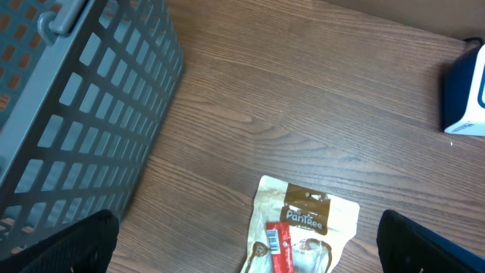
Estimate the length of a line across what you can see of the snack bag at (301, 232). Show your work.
True size ≈ 14.7 cm
Edge pixels: (250, 223), (346, 241)
Size in pixels = √((346 − 250)² + (241 − 223)²) = 98 px
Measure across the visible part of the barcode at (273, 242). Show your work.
True size ≈ 3.3 cm
Edge pixels: (272, 230), (275, 254)
Size in pixels = √((275 − 272)² + (254 − 230)²) = 24 px
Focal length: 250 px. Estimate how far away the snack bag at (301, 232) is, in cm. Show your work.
Depth = focal length × true size ÷ size in pixels = 250 × 14.7 ÷ 98 = 37.5 cm
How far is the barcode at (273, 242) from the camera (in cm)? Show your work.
Depth = focal length × true size ÷ size in pixels = 250 × 3.3 ÷ 24 = 34.4 cm
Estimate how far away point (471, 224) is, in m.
0.365
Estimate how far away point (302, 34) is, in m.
0.442
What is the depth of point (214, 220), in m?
0.393
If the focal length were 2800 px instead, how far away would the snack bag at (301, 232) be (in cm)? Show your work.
Depth = focal length × true size ÷ size in pixels = 2800 × 14.7 ÷ 98 = 420.0 cm
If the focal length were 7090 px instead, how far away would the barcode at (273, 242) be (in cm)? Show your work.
Depth = focal length × true size ÷ size in pixels = 7090 × 3.3 ÷ 24 = 974.9 cm
